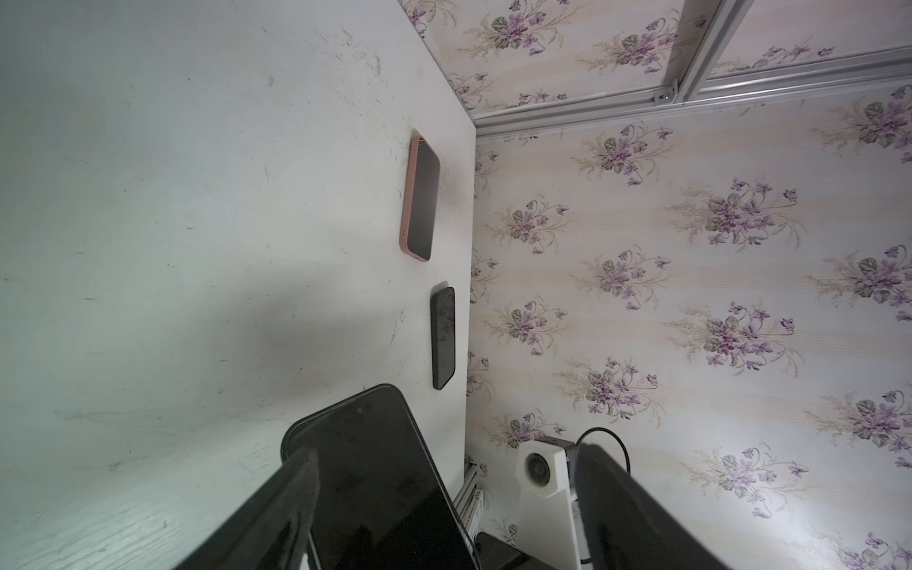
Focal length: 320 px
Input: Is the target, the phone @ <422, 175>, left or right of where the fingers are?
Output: left
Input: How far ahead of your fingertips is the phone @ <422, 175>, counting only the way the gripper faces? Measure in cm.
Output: 38.5 cm
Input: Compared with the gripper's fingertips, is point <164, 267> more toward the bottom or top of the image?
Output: top
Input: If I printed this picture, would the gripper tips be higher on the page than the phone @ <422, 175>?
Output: no
